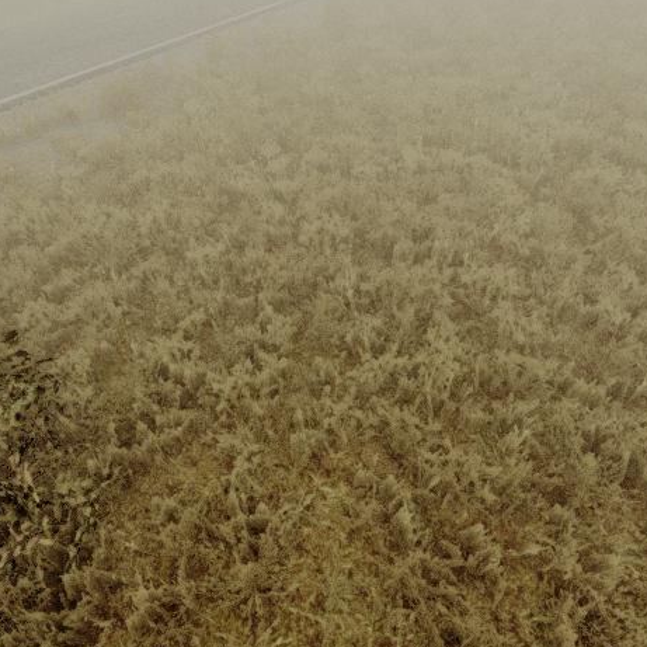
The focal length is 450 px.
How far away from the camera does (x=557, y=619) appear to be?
320 cm

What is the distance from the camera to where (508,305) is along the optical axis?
4.70 m

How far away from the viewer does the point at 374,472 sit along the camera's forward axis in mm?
3988

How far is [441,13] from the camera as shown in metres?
13.1

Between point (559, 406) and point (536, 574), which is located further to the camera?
point (559, 406)

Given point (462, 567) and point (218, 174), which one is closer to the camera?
point (462, 567)

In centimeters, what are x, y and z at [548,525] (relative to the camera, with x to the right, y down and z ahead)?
(162, 147, 355)

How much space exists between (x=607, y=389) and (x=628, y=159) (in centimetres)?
431

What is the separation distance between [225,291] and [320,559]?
2.86 meters

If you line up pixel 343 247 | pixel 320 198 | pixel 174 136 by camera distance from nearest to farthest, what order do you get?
pixel 343 247 → pixel 320 198 → pixel 174 136

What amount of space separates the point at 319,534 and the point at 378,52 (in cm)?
1116

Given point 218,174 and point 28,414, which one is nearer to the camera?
point 28,414

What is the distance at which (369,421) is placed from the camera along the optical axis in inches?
153

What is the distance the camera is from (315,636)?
10.5ft

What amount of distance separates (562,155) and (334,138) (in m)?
3.55

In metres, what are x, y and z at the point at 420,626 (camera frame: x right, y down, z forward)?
(0.64, 2.05, 3.27)

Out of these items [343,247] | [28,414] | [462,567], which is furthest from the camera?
[343,247]

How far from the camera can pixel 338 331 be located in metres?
4.42

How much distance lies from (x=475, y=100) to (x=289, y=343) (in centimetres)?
686

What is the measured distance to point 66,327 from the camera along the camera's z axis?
16.3 ft

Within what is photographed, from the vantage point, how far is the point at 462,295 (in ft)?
16.7

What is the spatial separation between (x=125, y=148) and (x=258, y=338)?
451 centimetres

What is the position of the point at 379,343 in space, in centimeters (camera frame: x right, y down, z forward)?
(55, 19, 468)
